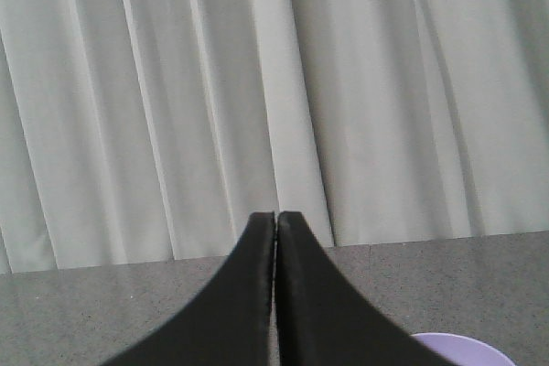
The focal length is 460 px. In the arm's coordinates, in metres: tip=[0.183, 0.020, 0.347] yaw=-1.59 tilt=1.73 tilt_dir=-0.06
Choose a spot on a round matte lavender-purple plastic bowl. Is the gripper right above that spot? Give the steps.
Round matte lavender-purple plastic bowl: at (461, 349)
Spot straight below the gripper: below the image
Gap right in the image ≈ 0.124 m
Gap up in the image ≈ 0.268 m
Image right, in the arm's axes = (cos(yaw), sin(yaw)) = (cos(-1.59), sin(-1.59)) = (-0.019, -1.000)
Image up, in the arm's axes = (-sin(yaw), cos(yaw)) = (1.000, -0.019)
Move = gap right * image right + gap up * image up = 0.124 * (-0.019, -1.000) + 0.268 * (1.000, -0.019) = (0.266, -0.129) m
Target = tip + move = (0.183, 0.020) + (0.266, -0.129) = (0.449, -0.109) m
Length of the move = sqrt(0.266^2 + (-0.129)^2) = 0.296 m
Lined up (within 0.02 m)? 0.296 >= 0.02, so no
